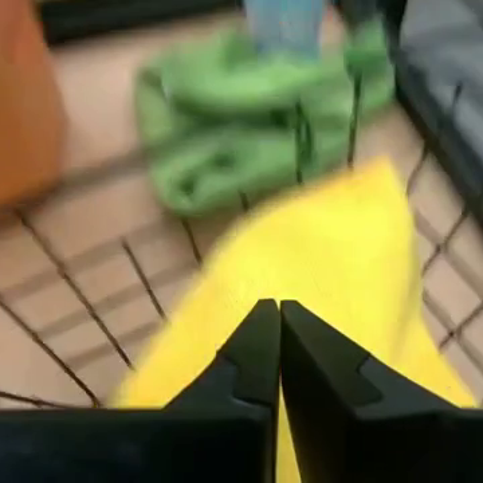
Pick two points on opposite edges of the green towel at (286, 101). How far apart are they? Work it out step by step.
Real size ≈ 17.5 cm
Opposite edges: (144, 143), (392, 70)
Apparent size = √((392 - 144)² + (143 - 70)²) = 259 px
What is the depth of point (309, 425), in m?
0.08
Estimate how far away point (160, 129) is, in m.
0.28
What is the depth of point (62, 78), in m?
0.37
